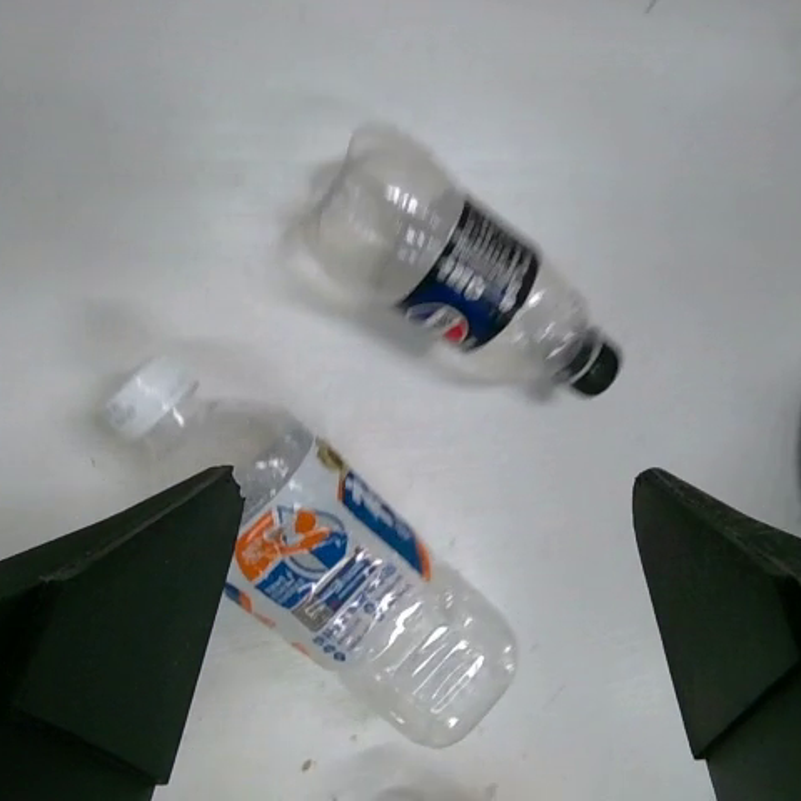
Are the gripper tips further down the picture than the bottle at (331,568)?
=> no
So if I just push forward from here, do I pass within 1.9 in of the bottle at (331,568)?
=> no
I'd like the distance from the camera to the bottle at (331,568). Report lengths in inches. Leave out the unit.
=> 9.3
